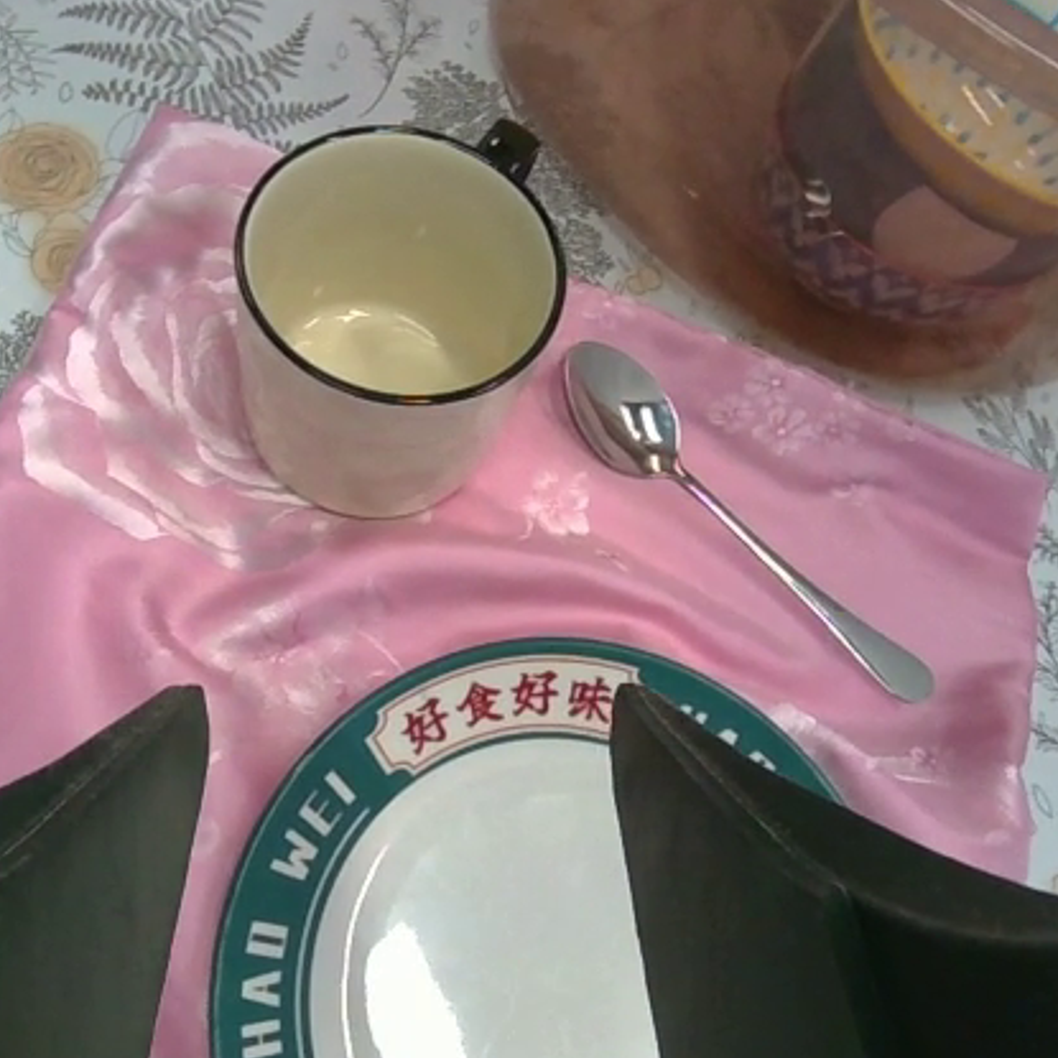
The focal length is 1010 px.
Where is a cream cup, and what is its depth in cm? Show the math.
Pixel: (401, 271)
Opposite edges: (394, 128), (410, 512)
Size in the image = sqrt((410 - 394)^2 + (512 - 128)^2) = 384 px
True size ≈ 11.2 cm
Depth = focal length * true size / size in the image = 1010 * 11.2 / 384 = 29.5 cm
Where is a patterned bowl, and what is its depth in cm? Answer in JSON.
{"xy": [1031, 174], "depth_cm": 28.8}
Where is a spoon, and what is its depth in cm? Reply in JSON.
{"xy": [623, 411], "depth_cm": 34.3}
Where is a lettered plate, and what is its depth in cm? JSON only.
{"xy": [429, 998], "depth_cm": 27.8}
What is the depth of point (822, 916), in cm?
7.2
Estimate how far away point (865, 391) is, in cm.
38.0
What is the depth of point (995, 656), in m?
0.345
